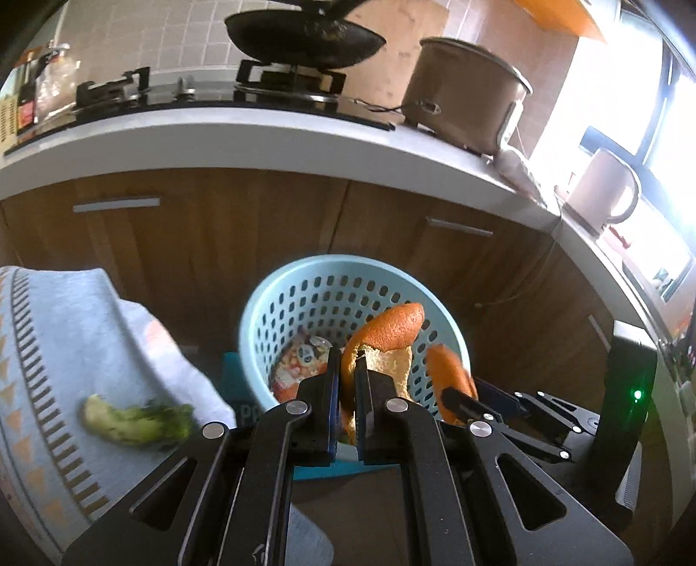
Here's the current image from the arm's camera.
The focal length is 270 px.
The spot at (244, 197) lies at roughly 11 inches from the camera.
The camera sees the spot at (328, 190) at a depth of 12 inches.
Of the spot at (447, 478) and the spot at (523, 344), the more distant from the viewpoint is the spot at (523, 344).
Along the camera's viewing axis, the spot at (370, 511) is 24 inches out.
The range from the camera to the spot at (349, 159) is 10 inches.
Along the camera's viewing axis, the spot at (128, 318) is 6 inches out.
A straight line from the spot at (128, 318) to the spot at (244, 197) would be 7 inches long.
